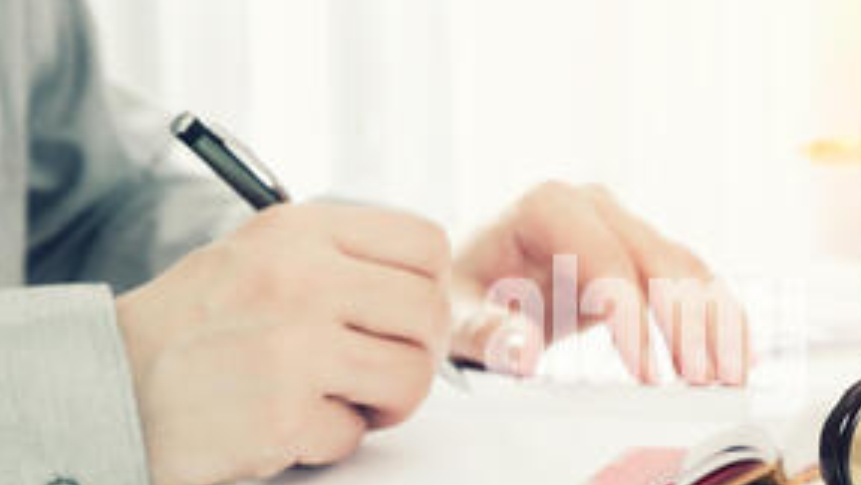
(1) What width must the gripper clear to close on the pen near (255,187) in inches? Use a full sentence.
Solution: The width of the pen near (255,187) is 0.4 in.
